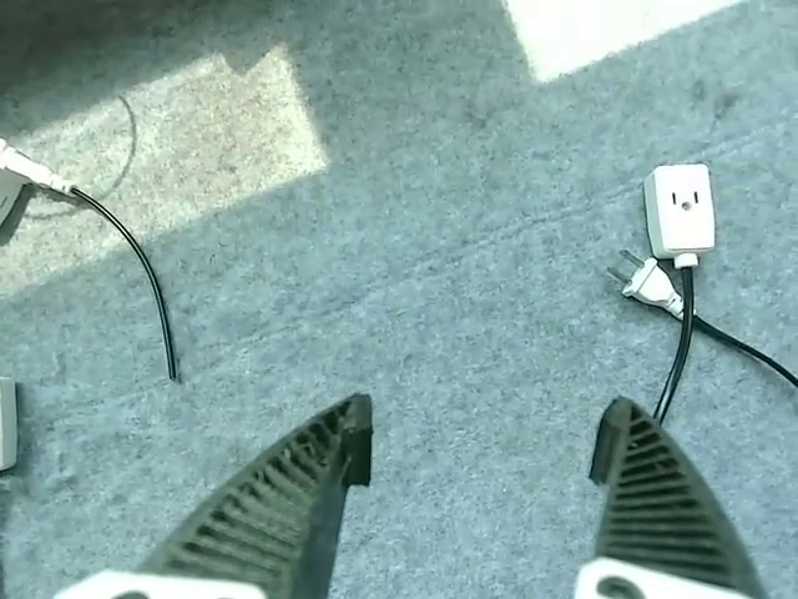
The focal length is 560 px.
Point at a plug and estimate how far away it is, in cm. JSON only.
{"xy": [677, 190], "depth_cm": 30.7}
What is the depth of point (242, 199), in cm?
33.0
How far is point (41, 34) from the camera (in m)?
0.352
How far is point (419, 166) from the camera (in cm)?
33.3
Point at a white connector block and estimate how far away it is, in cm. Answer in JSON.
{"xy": [6, 386], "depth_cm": 30.3}
